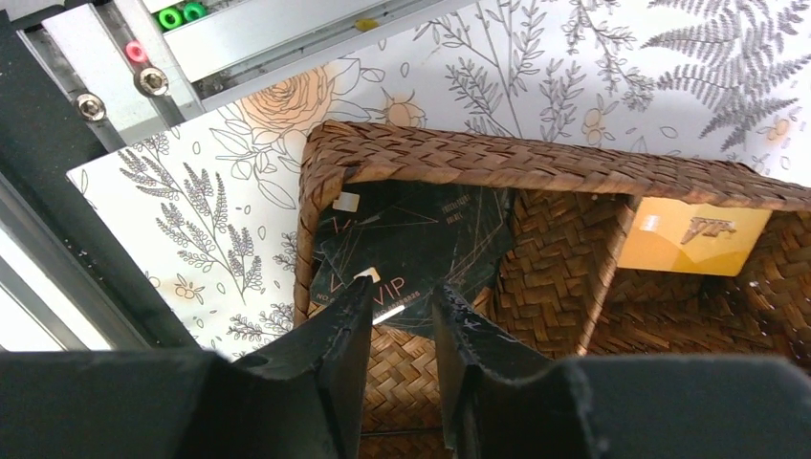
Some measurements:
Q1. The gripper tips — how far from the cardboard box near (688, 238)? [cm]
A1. ~16.8 cm

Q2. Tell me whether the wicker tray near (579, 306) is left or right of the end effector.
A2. right

